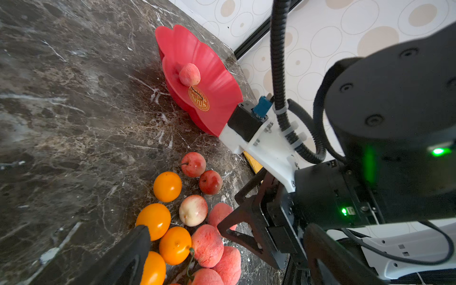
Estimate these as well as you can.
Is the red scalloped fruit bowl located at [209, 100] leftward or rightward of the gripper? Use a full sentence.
Compared with the jaws, the red scalloped fruit bowl located at [209, 100] is off to the left.
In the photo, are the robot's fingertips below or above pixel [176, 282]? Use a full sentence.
In the photo, the robot's fingertips are above pixel [176, 282].
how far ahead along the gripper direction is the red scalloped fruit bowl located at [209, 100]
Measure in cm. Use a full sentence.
The fingertips would draw even with the red scalloped fruit bowl located at [209, 100] after a forward move of 32.7 centimeters.
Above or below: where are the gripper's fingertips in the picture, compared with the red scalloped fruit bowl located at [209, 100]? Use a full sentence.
In the picture, the gripper's fingertips are below the red scalloped fruit bowl located at [209, 100].
